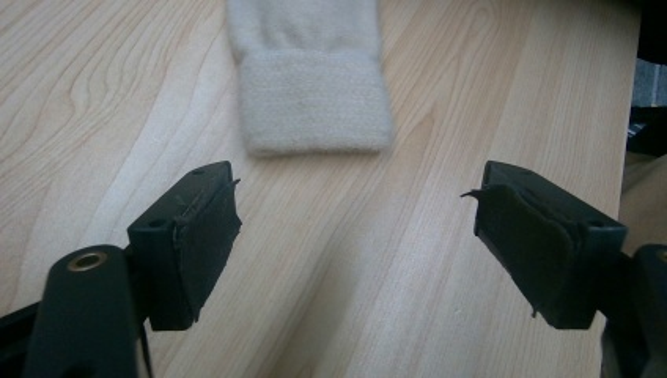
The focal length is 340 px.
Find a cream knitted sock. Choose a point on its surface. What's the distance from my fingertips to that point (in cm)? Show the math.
Where the fingertips would meet: pixel (348, 174), depth ≈ 10.8 cm
Cream knitted sock: pixel (310, 74), depth ≈ 16.7 cm
Forward = object depth − fingertip depth = 16.7 − 10.8 = 5.9 cm
Right of the fingertips ≈ -1.6 cm
Down from the fingertips ≈ -5.1 cm
Straight-line distance = √(forward² + right² + down²) = √(5.9² + (-1.6)² + (-5.1)²) = 8.0 cm
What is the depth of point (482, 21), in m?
0.233
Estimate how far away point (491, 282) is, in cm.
16.4
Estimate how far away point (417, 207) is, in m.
0.173
